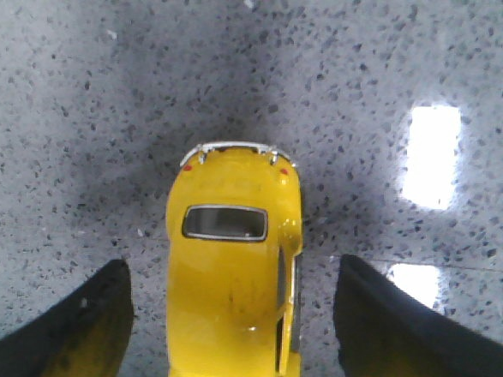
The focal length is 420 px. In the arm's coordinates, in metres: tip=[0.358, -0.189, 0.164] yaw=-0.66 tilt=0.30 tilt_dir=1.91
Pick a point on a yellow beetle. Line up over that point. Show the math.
Yellow beetle: at (233, 213)
Spot straight below the gripper: (232, 299)
Error right in the picture ≈ -0.004 m
Error up in the picture ≈ 0.023 m
Picture right, in the arm's axes = (cos(yaw), sin(yaw)) = (cos(-0.66), sin(-0.66)) = (0.790, -0.613)
Picture up, in the arm's axes = (-sin(yaw), cos(yaw)) = (0.613, 0.790)
Move = error right × picture right + error up × picture up = -0.004 × (0.790, -0.613) + 0.023 × (0.613, 0.790) = (0.011, 0.021) m
Goal = tip + move = (0.358, -0.189) + (0.011, 0.021) = (0.369, -0.168) m
Distance to move = √(0.011² + 0.021²) = 0.024 m
Lined up before the move (within 0.02 m)? 0.024 ≥ 0.02, so no
